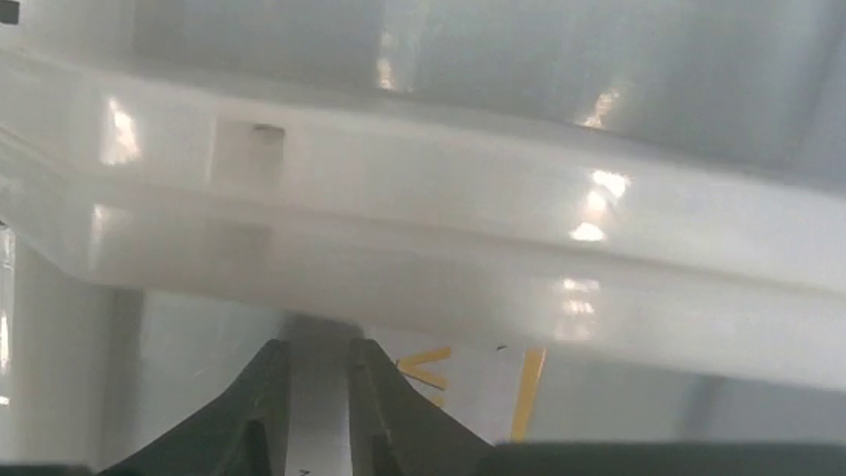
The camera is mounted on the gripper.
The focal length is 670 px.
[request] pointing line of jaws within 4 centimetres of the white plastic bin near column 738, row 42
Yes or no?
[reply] no
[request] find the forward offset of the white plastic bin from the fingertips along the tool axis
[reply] approx. 4.7 centimetres
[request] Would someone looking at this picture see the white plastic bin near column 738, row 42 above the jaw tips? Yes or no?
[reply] yes
